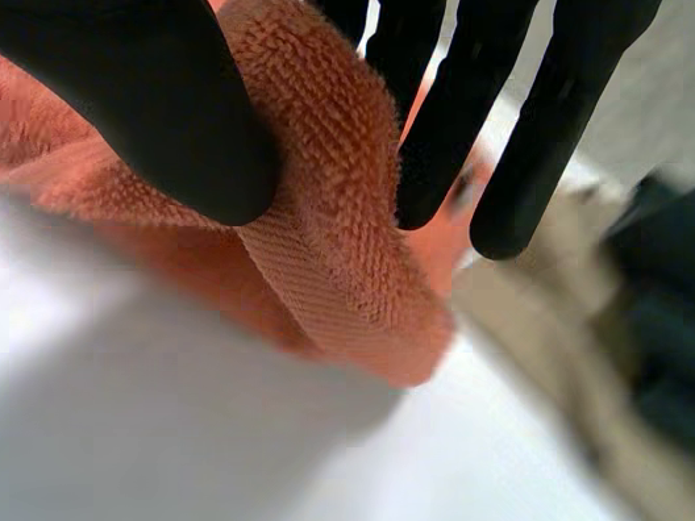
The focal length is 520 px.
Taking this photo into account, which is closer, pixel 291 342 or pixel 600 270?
pixel 291 342

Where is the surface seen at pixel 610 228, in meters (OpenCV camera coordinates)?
(0.138, -0.017, 0.272)

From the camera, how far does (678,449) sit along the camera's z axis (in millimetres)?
216

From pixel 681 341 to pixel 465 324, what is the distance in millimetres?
89

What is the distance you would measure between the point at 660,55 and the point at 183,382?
0.575m

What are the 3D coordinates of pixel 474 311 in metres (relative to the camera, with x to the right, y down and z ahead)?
(0.061, 0.024, 0.251)

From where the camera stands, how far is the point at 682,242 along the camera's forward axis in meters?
0.215

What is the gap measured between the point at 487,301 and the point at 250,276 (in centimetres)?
12.0

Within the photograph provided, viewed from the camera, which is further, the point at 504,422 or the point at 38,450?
the point at 504,422

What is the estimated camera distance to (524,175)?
0.397ft

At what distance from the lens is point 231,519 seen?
14.4 cm

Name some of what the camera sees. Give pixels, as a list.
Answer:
- towel [321, 195]

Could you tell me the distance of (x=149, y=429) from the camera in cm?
14.8

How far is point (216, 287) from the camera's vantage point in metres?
0.190

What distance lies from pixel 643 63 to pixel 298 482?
1.847ft

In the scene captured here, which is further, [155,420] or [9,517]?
[155,420]

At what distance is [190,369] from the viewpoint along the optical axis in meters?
0.167

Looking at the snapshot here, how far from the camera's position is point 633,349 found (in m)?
0.233
